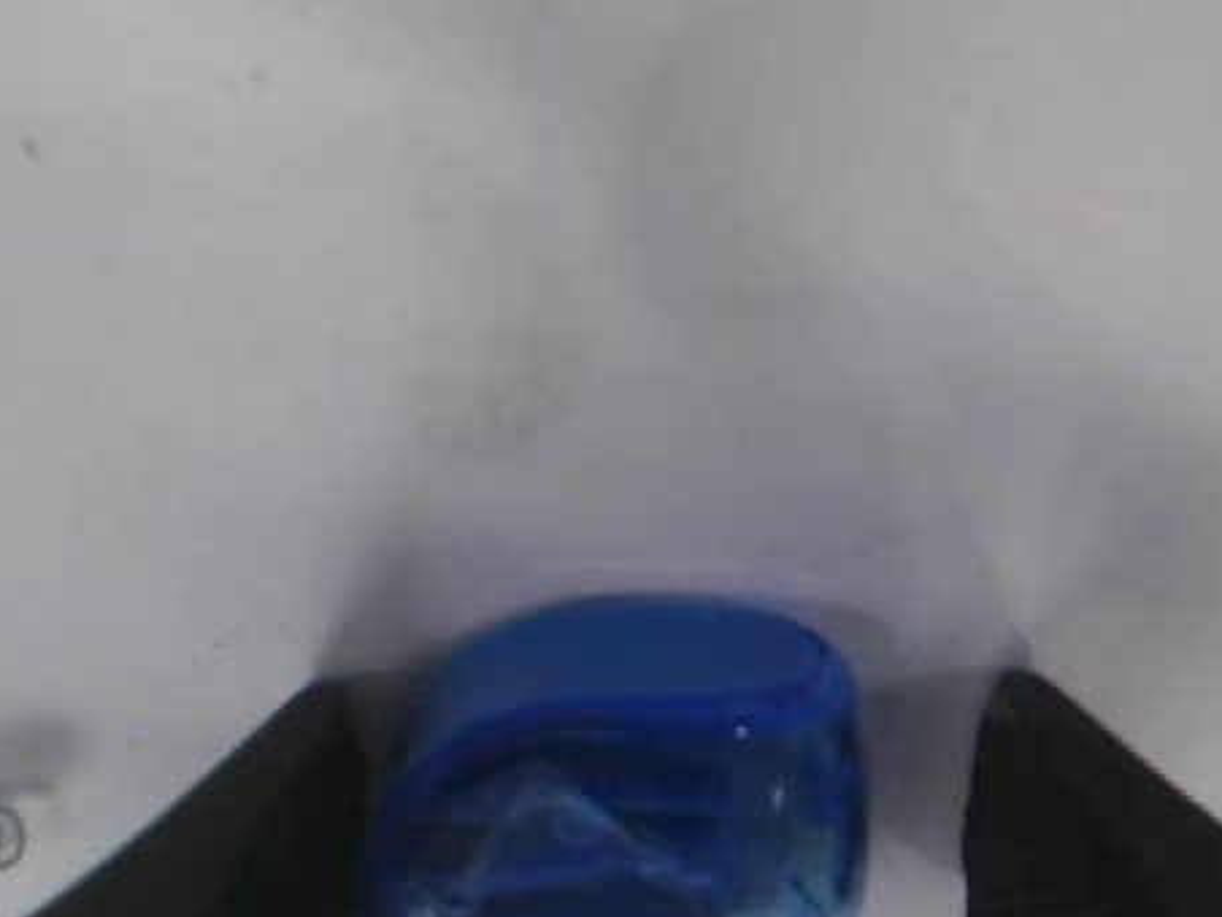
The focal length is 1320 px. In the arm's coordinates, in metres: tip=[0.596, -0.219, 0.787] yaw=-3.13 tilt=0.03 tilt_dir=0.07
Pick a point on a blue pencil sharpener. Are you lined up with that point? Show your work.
Blue pencil sharpener: at (617, 858)
Where the gripper would land: (660, 718)
Gap right in the picture ≈ -0.003 m
Gap up in the picture ≈ 0.003 m
Picture right, in the arm's axes = (cos(yaw), sin(yaw)) = (cos(-3.13), sin(-3.13)) = (-1.000, -0.012)
Picture up, in the arm's axes = (-sin(yaw), cos(yaw)) = (0.012, -1.000)
Move = gap right * picture right + gap up * picture up = -0.003 * (-1.000, -0.012) + 0.003 * (0.012, -1.000) = (0.003, -0.003) m
Goal = tip + move = (0.596, -0.219) + (0.003, -0.003) = (0.599, -0.222) m
Distance to move = sqrt(0.003^2 + (-0.003)^2) = 0.004 m
Lined up (within 0.02 m)? 0.004 < 0.02, so yes
